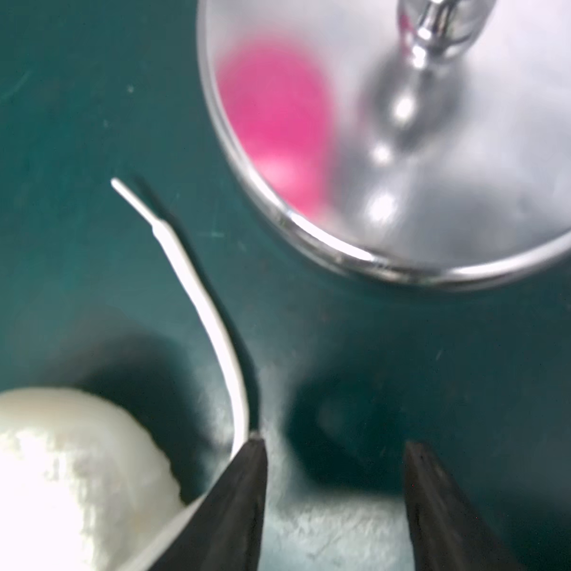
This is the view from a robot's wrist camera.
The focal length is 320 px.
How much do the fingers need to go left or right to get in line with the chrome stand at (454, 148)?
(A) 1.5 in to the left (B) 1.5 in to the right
B
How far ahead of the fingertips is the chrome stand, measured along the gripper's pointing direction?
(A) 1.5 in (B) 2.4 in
A
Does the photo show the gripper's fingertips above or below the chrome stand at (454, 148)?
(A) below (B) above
A
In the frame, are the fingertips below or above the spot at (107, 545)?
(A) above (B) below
A
